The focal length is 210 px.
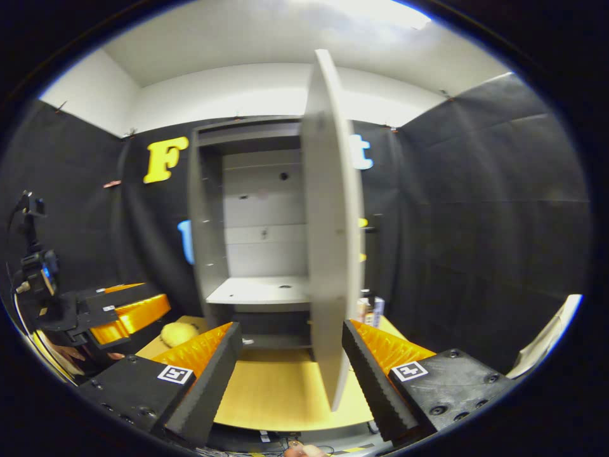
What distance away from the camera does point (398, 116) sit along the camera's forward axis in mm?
1316

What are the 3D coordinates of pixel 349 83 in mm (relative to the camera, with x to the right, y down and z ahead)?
(412, -1390, 1287)

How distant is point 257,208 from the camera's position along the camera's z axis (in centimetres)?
84.4

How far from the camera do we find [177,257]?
832mm

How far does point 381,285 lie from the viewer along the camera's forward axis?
4.154ft

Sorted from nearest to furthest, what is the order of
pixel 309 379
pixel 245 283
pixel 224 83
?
pixel 309 379, pixel 245 283, pixel 224 83

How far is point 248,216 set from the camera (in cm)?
84.1

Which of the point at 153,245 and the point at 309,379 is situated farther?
the point at 153,245

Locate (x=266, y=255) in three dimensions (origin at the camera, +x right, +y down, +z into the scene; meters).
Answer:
(-0.159, 0.130, 0.850)

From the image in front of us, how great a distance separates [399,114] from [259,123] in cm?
138.7

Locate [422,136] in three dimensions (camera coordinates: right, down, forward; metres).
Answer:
(0.743, -0.647, 1.003)

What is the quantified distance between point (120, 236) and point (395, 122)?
2.072m

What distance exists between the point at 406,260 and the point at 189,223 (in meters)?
1.241

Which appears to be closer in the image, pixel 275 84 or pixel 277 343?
pixel 277 343

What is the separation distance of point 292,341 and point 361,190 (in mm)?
1038

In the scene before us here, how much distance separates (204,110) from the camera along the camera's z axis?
108.9 cm

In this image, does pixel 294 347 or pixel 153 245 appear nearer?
pixel 294 347

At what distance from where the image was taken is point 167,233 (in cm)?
82.3

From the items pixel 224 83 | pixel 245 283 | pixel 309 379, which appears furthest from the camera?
pixel 224 83

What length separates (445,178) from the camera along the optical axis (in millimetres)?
895

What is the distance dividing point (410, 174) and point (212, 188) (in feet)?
3.834

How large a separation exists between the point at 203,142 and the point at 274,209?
0.423m

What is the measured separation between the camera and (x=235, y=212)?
834mm
